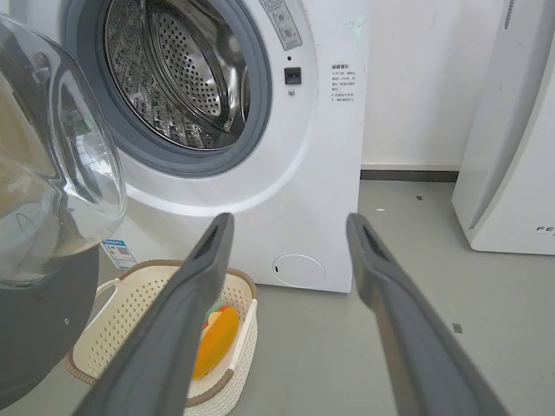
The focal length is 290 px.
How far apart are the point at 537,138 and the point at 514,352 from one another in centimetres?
39.9

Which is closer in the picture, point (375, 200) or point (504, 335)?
point (504, 335)

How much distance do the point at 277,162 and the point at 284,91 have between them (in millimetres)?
115

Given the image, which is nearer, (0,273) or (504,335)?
(0,273)

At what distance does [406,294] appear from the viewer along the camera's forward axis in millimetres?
74

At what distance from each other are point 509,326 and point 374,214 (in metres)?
0.422

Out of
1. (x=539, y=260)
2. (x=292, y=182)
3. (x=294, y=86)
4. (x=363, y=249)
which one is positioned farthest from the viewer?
(x=539, y=260)

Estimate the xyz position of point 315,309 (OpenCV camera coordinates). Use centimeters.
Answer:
(8.4, 22.7, 63.9)

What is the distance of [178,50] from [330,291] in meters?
0.741

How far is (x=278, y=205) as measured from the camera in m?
0.507

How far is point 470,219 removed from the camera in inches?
27.48

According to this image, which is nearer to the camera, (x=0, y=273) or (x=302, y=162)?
(x=0, y=273)

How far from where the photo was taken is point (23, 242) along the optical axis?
24.0cm

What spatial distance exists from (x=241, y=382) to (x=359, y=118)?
1.505 feet

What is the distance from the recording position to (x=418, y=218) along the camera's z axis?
83.4cm

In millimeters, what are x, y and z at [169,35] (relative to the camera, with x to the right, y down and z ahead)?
(-287, -457, 745)

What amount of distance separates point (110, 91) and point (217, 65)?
32.9 cm

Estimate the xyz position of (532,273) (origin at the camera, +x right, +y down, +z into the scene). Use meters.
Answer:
(0.595, 0.154, 0.636)

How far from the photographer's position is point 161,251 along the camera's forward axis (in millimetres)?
666

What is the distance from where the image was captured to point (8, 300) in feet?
0.780

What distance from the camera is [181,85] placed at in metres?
0.817

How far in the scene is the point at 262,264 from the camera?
24.44 inches

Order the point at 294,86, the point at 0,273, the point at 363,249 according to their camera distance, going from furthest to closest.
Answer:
1. the point at 294,86
2. the point at 0,273
3. the point at 363,249
